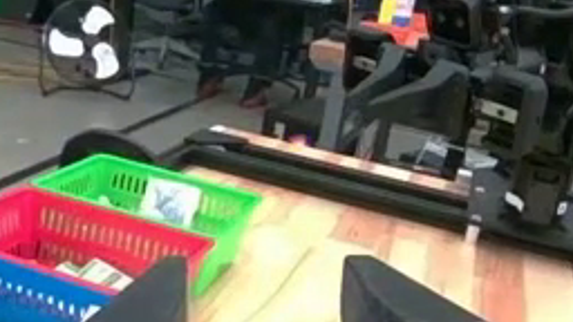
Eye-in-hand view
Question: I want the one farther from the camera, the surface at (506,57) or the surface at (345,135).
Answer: The surface at (345,135).

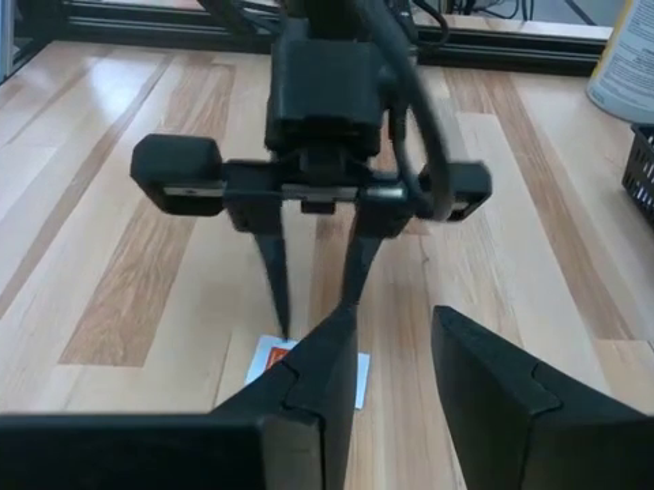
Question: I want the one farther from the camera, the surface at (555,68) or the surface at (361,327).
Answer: The surface at (555,68).

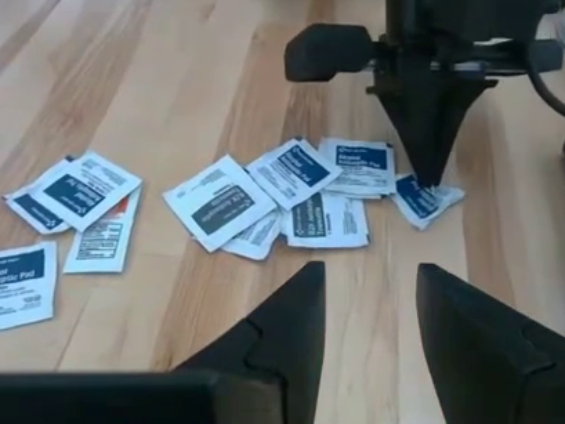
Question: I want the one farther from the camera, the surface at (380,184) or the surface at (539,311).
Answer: The surface at (380,184).

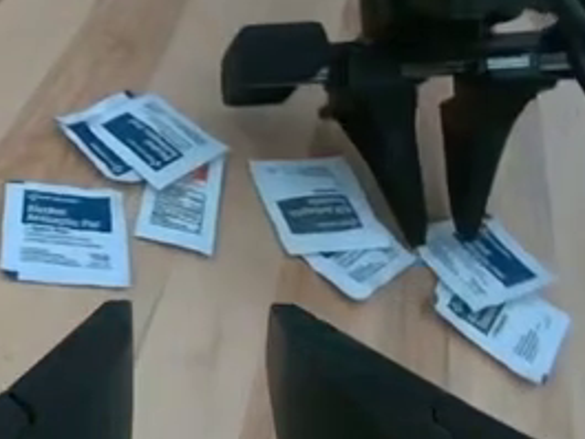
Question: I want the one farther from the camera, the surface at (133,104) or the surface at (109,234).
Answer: The surface at (133,104).

